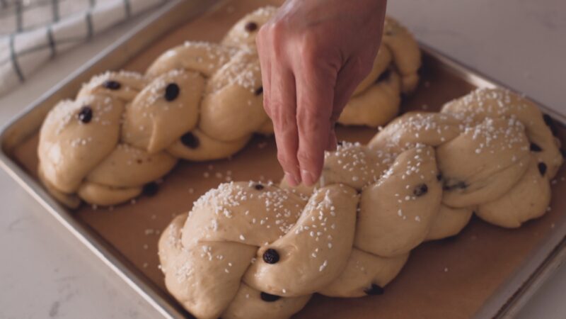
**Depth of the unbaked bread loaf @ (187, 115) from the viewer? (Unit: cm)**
approximately 77.2 cm

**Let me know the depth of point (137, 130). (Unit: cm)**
approximately 77.1 cm

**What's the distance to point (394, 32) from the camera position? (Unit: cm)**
approximately 81.2 cm

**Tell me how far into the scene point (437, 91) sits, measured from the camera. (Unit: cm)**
approximately 82.8 cm

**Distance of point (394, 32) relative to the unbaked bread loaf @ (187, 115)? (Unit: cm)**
approximately 17.4 cm

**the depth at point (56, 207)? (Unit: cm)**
approximately 76.5 cm

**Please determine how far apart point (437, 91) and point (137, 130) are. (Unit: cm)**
approximately 23.8 cm

